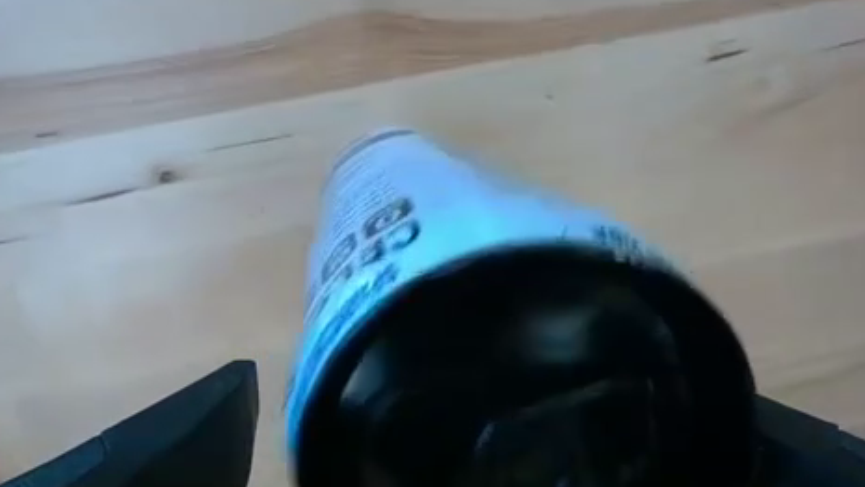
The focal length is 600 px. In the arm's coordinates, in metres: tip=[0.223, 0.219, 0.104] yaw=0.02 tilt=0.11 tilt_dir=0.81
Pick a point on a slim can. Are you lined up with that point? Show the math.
Slim can: at (518, 409)
Where the gripper would land: (452, 391)
Offset right in the image ≈ 0.000 m
Offset up in the image ≈ 0.016 m (measured parallel to the ground, though from here the point appears below the landing spot)
Image right, in the arm's axes = (cos(yaw), sin(yaw)) = (cos(0.02), sin(0.02)) = (1.000, 0.020)
Image up, in the arm's axes = (-sin(yaw), cos(yaw)) = (-0.020, 1.000)
Move = offset right × image right + offset up × image up = 0.000 × (1.000, 0.020) + 0.016 × (-0.020, 1.000) = (0.000, 0.016) m
New position = tip + move = (0.223, 0.219) + (0.000, 0.016) = (0.223, 0.235) m
Distance to move = √(0.000² + 0.016²) = 0.016 m
Lined up (within 0.02 m)? 0.016 < 0.02, so yes
